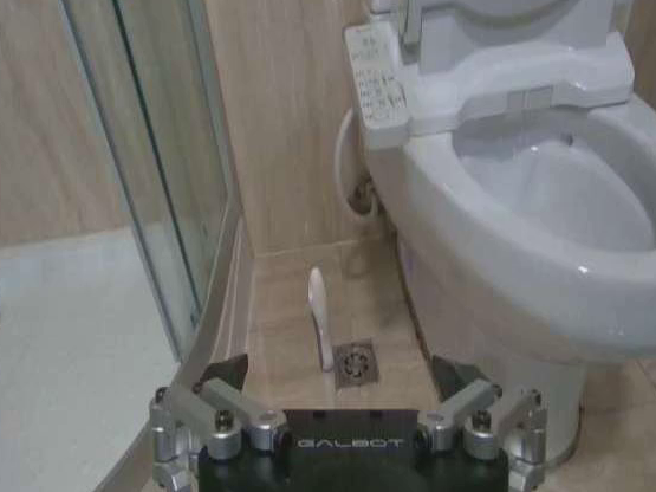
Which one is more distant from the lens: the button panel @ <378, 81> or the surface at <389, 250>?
The surface at <389, 250>
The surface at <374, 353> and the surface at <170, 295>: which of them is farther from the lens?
The surface at <374, 353>
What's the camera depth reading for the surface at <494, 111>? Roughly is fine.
Approximately 23 inches
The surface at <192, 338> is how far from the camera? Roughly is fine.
Approximately 29 inches
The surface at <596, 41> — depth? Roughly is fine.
Approximately 23 inches
